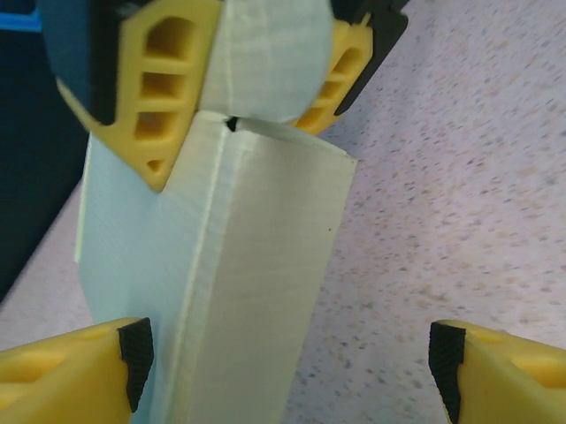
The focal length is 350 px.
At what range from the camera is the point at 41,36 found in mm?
473

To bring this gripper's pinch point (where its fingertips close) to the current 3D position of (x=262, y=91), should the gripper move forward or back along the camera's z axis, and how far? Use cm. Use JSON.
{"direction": "back", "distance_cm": 2.8}

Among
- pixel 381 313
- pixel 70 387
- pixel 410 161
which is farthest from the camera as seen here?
pixel 410 161

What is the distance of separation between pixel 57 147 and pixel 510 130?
0.560m

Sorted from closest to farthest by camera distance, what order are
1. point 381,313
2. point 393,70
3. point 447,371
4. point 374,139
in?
point 447,371
point 381,313
point 374,139
point 393,70

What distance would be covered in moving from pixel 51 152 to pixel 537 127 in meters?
0.573

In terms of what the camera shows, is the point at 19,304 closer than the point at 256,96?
No

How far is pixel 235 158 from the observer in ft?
0.244

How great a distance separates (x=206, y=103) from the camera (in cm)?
8.3

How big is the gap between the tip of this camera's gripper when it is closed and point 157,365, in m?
0.036

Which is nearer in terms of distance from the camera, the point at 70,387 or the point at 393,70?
the point at 70,387

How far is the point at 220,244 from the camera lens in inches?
3.04

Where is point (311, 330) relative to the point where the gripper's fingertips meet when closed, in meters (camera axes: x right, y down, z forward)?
(0.015, 0.034, 0.102)

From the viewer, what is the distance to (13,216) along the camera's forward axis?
475 millimetres

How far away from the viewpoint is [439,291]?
0.168 metres

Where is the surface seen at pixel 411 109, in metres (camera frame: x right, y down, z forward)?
(0.087, -0.070, 0.233)

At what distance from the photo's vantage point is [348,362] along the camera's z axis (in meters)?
0.176

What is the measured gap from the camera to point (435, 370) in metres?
0.090

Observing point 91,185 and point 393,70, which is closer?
point 91,185

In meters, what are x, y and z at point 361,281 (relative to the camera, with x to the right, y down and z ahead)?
(0.044, 0.039, 0.193)

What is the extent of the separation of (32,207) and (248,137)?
0.545 metres

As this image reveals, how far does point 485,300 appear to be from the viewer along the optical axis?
15.6cm

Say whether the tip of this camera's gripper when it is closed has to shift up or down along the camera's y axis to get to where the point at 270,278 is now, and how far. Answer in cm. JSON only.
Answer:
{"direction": "up", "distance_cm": 1.7}

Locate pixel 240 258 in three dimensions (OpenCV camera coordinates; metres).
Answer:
(-0.010, 0.011, 0.081)

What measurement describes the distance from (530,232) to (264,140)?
0.148 meters

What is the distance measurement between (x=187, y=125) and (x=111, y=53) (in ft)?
0.087

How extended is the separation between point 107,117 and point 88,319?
312 mm
